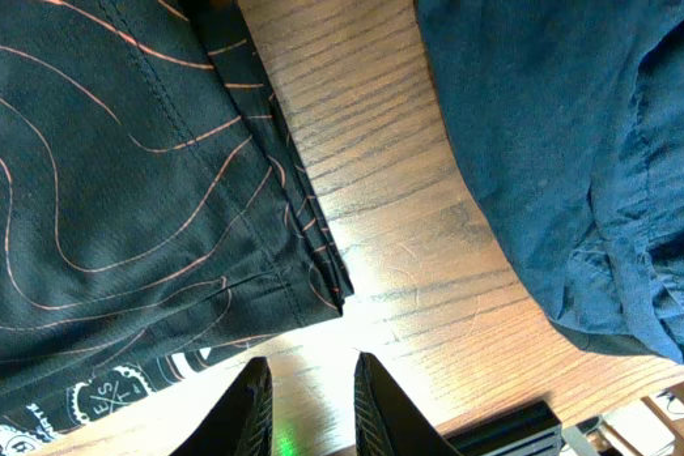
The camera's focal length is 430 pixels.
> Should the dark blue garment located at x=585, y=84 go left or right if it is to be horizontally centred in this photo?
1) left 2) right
1
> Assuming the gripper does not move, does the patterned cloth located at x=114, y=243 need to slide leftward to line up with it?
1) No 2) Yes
1
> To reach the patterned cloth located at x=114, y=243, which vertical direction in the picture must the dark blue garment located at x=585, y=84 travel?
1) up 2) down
2
